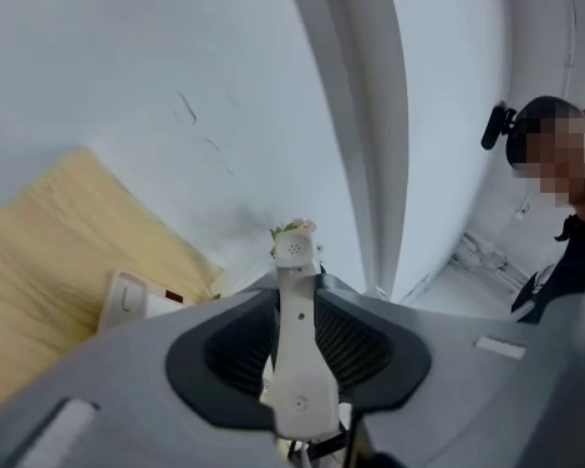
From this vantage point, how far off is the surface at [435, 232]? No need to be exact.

1251 mm

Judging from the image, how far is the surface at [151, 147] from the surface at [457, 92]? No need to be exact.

1051 mm

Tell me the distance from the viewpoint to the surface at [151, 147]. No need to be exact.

350 mm

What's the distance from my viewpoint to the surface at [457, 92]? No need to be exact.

455 mm

